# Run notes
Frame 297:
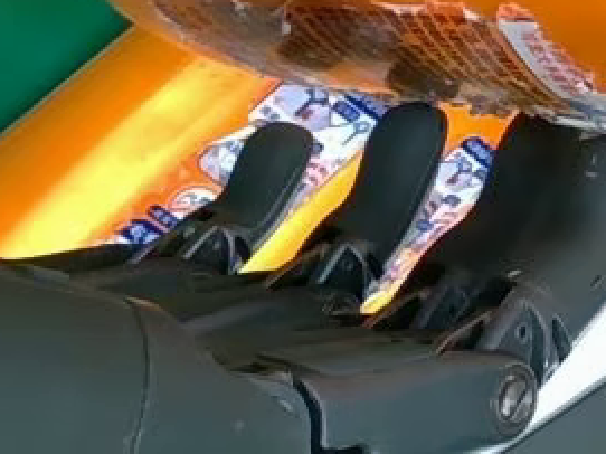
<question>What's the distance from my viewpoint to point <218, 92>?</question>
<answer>Somewhere near 10.6in.</answer>
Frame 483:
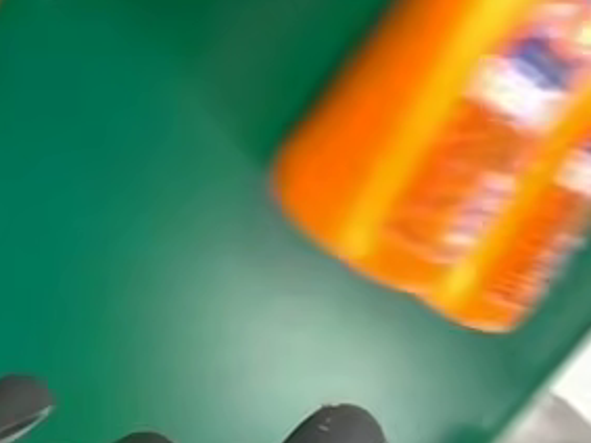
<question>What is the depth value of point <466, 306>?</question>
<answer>Looks like 16.6in.</answer>
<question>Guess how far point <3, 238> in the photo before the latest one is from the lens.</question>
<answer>11.3in.</answer>
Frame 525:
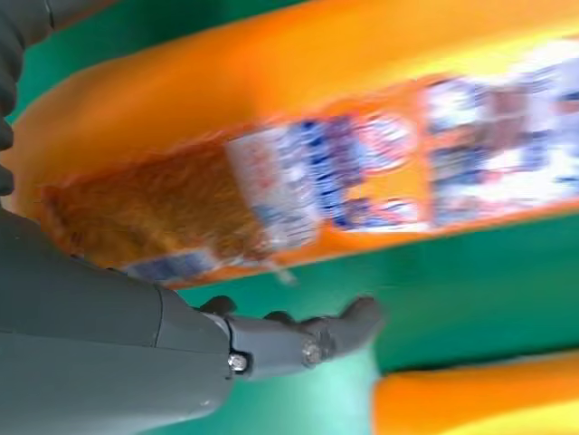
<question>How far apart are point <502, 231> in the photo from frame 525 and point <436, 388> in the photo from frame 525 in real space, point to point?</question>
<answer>Somewhere around 4.8in.</answer>
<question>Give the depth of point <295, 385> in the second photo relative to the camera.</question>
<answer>Point <295, 385> in the second photo sits about 20.2in away.</answer>
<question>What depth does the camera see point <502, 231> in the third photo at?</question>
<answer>Approximately 7.9in.</answer>
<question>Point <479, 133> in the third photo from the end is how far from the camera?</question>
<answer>It's about 13.0in away.</answer>
